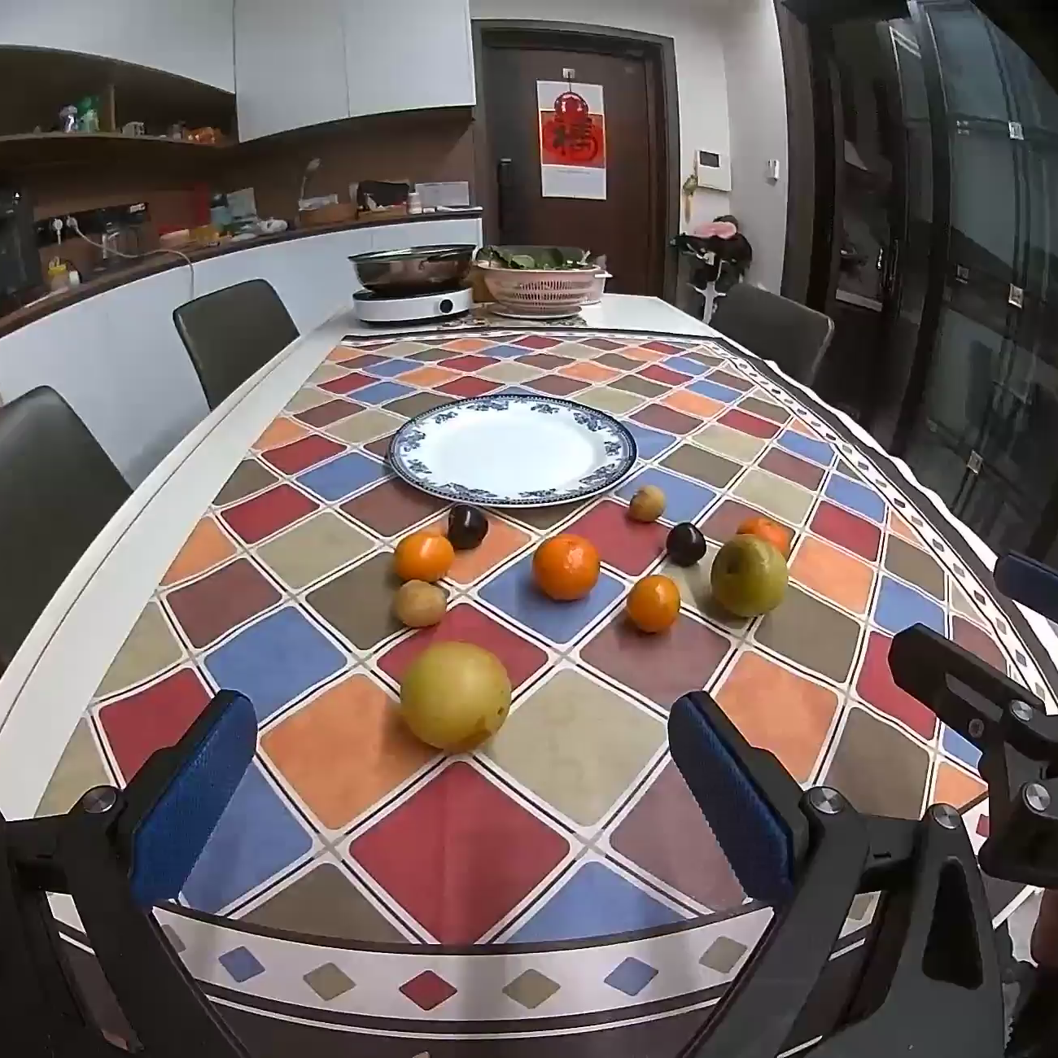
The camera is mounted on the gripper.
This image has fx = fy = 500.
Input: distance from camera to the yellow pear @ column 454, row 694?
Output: 19.6 centimeters
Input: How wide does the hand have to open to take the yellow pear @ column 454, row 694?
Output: 4.7 centimeters
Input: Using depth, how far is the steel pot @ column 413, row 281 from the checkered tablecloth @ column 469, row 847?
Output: 93.1 centimeters
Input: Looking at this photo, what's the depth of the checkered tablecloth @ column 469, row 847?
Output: 17.9 centimeters
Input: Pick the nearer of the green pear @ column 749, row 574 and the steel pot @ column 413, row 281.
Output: The green pear
